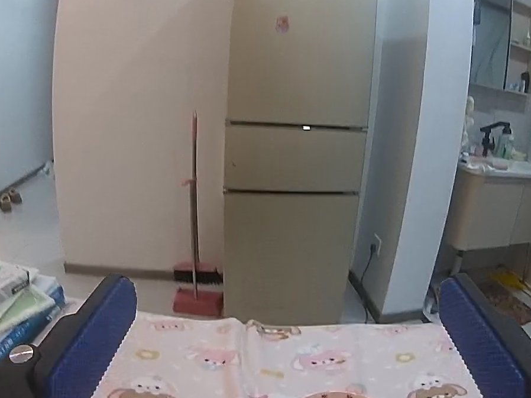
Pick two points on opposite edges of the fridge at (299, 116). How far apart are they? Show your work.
Actual size: about 51.0 cm
Edges: (227, 112), (368, 121)
Size in pixels = sqrt((368 - 227)^2 + (121 - 112)^2) = 141 px
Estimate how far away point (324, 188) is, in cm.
135.1
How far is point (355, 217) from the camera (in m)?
1.394
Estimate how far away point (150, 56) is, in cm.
157.5
